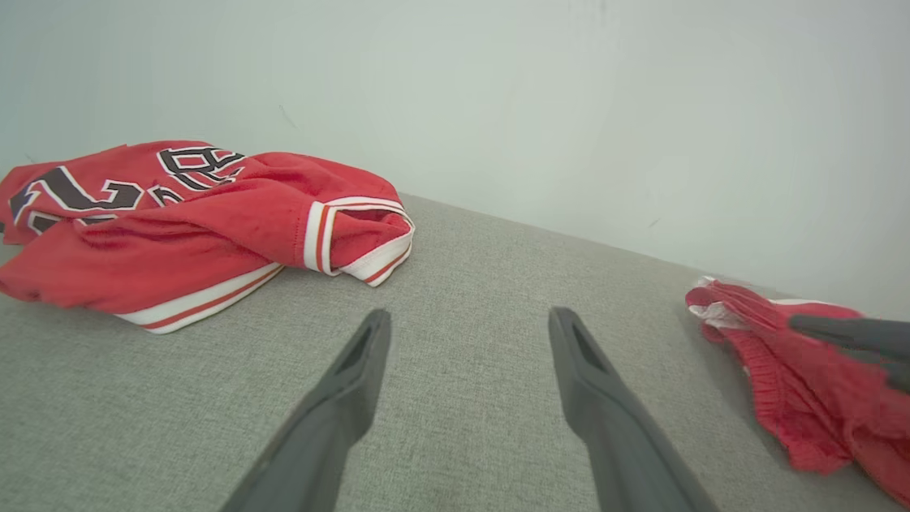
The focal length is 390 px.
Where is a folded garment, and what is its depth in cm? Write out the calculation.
Location: (804, 405)
Endpoints: (790, 461), (886, 375)
Span in the image = √((886 − 790)² + (461 − 375)²) = 129 px
True span ≈ 7.0 cm
Depth = focal length × true span / span in the image = 390 × 7.0 / 129 = 21.2 cm
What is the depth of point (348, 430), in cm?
8.3
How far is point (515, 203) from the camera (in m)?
0.625
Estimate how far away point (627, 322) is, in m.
0.313
